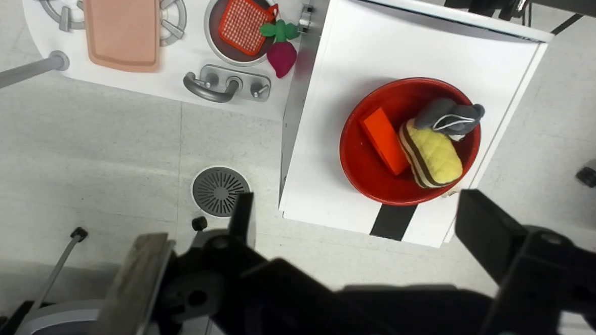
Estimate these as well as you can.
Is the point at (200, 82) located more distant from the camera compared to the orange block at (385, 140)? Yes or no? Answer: Yes
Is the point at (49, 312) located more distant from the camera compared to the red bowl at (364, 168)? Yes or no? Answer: Yes
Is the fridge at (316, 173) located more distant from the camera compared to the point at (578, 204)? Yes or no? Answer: No
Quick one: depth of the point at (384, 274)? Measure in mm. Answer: ~1724 mm
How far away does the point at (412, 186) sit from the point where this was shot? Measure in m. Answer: ~0.486 m
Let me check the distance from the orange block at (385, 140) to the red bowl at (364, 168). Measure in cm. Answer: ~4.7 cm
